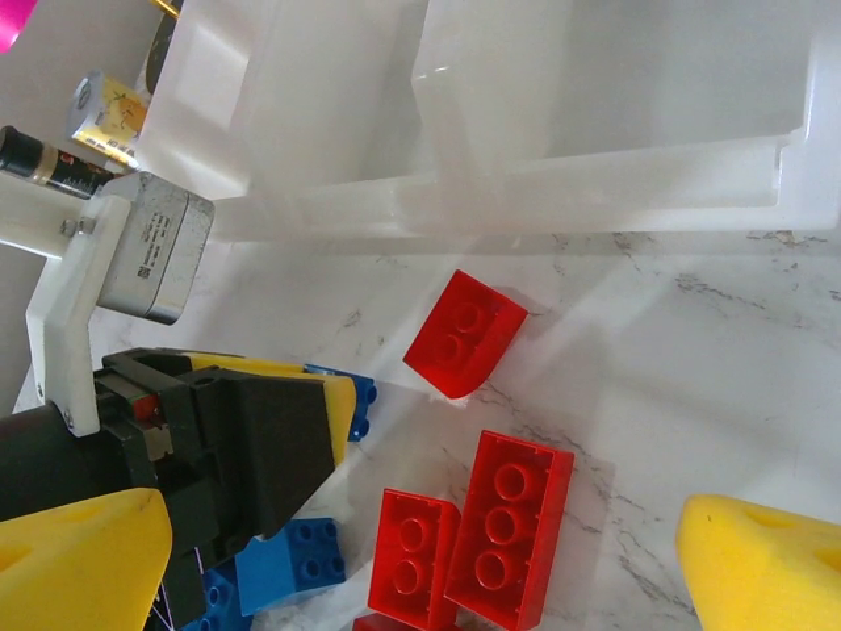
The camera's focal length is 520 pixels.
(1) If a push sent the red block at (463, 341) sliding away from the blue lego at (284, 565), which direction would it head from the camera's viewpoint, right or left?
Solution: right
(2) Would someone who claims the small blue brick at (224, 605) lies left of the image centre be mistaken?
Solution: no
(3) Which side of the red block at (463, 341), right or left from the camera's view, can a gripper come in from sideways with no risk of bumping the small blue brick at (224, 605)?
Solution: right
